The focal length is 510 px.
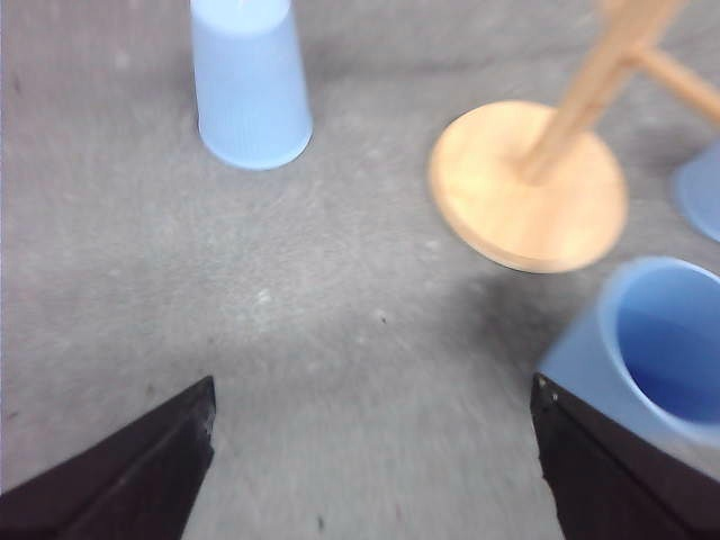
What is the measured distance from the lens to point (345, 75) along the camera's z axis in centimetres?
43.1

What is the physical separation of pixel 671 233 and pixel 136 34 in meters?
0.458

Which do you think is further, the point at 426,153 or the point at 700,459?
the point at 426,153

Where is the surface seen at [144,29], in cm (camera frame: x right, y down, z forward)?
(-19.0, -19.8, 42.5)

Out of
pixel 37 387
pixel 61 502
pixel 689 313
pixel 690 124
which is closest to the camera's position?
pixel 61 502

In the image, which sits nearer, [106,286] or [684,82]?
[684,82]

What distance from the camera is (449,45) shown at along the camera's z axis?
462 millimetres

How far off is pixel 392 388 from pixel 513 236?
14.0cm

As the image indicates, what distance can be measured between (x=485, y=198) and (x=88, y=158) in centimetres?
28.7

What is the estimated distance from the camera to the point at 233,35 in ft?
0.948

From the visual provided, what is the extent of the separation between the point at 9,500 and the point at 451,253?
31.7cm

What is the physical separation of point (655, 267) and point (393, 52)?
29.9 centimetres

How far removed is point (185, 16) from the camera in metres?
0.438

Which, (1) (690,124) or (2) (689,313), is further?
(1) (690,124)

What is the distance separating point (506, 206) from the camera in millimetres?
376

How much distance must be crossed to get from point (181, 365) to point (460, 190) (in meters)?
0.225

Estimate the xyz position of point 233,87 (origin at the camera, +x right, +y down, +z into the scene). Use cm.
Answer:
(-8.7, -11.3, 31.8)

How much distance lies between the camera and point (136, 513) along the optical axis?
0.088 m

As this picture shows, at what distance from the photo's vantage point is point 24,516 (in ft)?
0.232

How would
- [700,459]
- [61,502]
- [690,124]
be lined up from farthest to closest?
1. [690,124]
2. [700,459]
3. [61,502]

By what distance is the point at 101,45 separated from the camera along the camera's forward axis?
1.352ft

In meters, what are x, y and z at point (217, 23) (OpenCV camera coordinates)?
(-0.088, -0.138, 0.289)

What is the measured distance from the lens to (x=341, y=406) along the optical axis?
12.33 inches
